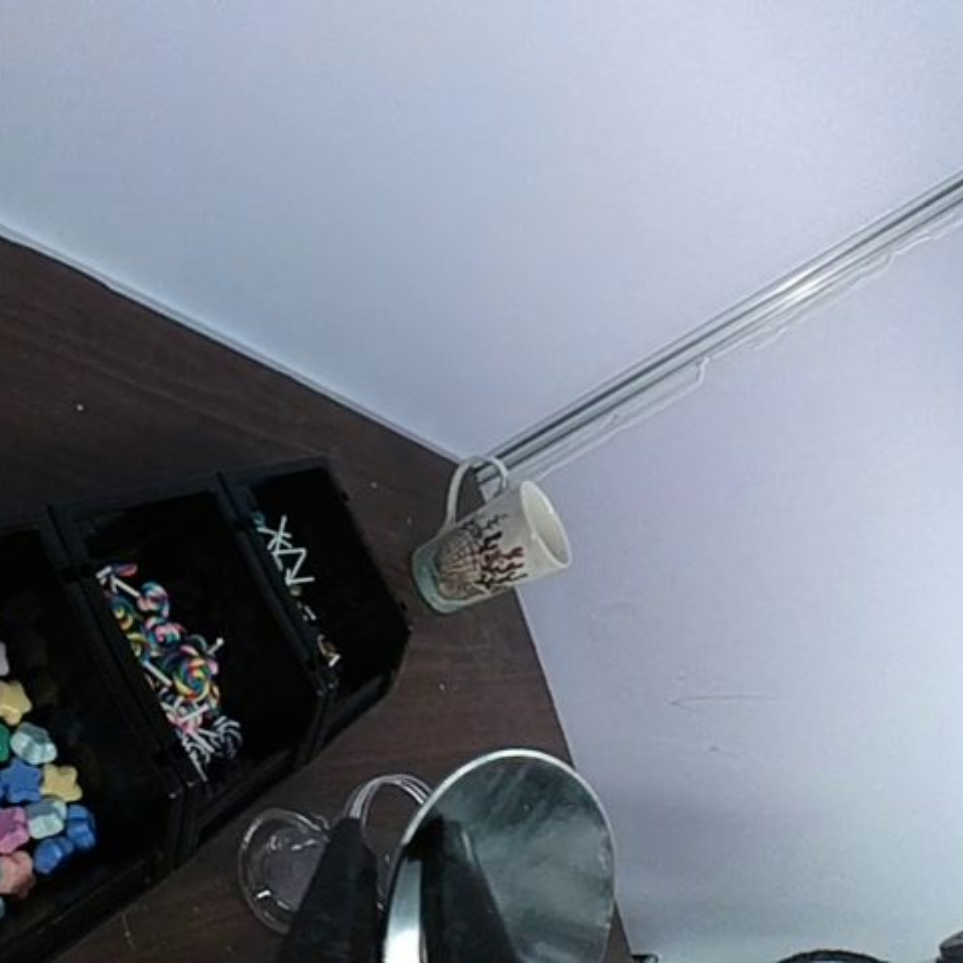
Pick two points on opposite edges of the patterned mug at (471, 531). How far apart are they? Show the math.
Physical size ≈ 14.9 cm
Endpoints: (413, 554), (550, 502)
Size in pixels = √((550 - 413)² + (554 - 502)²) = 147 px
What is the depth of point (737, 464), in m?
0.786
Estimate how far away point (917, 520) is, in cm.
62.6
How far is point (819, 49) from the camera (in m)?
0.447
